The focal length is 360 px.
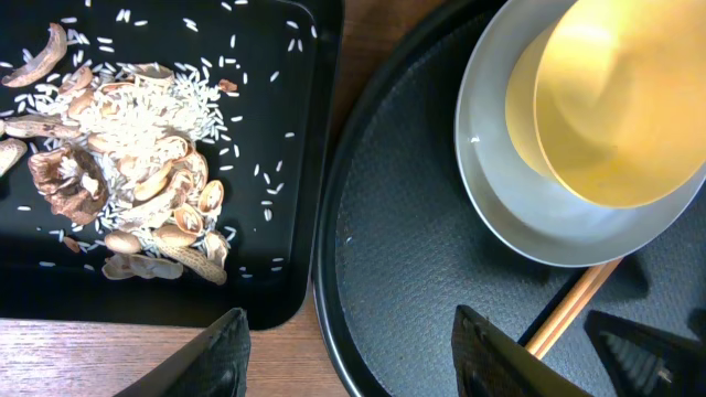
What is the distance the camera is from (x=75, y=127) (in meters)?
0.19

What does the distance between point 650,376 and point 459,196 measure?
14.4 centimetres

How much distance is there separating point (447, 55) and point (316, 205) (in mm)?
124

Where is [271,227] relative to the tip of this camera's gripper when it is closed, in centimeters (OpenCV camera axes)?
(-4.9, -1.6, 12.9)

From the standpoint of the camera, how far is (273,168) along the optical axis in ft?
0.72

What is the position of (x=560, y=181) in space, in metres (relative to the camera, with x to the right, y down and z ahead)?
(0.112, -0.010, 0.192)

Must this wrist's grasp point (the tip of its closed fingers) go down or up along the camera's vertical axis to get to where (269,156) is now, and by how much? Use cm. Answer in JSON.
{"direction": "up", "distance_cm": 6.0}

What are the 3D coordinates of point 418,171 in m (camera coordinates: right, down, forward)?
(0.043, -0.018, 0.231)

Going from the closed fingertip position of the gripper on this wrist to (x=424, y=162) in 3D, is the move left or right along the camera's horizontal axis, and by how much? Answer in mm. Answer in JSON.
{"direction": "right", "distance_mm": 47}

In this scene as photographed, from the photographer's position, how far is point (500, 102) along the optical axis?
229 mm

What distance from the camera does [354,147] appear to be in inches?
8.71

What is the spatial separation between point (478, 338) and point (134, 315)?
0.607ft

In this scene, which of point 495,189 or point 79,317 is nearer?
point 79,317

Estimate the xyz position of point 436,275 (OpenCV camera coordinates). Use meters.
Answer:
(0.057, 0.052, 0.246)

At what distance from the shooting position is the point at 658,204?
0.25 metres

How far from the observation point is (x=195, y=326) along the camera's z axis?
0.19m

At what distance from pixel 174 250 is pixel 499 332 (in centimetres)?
19.4

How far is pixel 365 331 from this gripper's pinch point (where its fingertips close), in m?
0.16

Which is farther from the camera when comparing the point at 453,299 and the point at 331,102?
the point at 453,299

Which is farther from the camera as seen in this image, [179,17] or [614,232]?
[614,232]

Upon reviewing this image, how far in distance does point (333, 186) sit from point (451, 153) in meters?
0.08

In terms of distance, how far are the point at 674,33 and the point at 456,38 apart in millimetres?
121

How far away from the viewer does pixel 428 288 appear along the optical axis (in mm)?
247

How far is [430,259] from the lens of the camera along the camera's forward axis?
0.798ft

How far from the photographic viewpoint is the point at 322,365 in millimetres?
245
